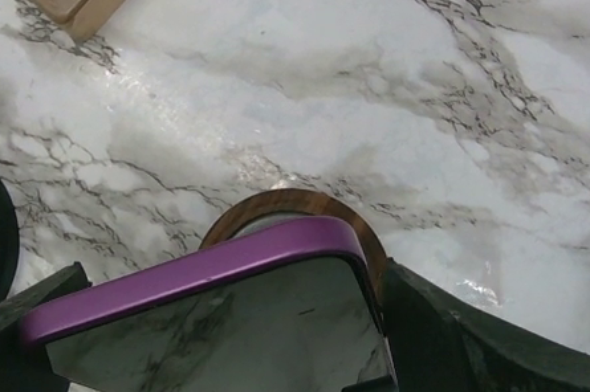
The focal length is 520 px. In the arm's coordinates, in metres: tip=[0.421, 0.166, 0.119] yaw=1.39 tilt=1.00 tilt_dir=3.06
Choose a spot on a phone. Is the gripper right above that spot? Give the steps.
Phone: at (245, 326)
Spot straight below the gripper: (232, 278)
Offset right in the picture: about 0.010 m
Offset up in the picture: about -0.010 m
Picture right, in the arm's axes = (cos(yaw), sin(yaw)) = (cos(1.39), sin(1.39)) = (0.180, 0.984)
Picture up, in the arm's axes = (-sin(yaw), cos(yaw)) = (-0.984, 0.180)
Move = offset right * picture right + offset up * picture up = 0.010 * (0.180, 0.984) + (-0.010) * (-0.984, 0.180) = (0.012, 0.008) m
New position = tip + move = (0.421, 0.166) + (0.012, 0.008) = (0.433, 0.174) m
Length of the move = sqrt(0.012^2 + 0.008^2) = 0.014 m
Lined up (within 0.02 m)? 0.014 < 0.02, so yes
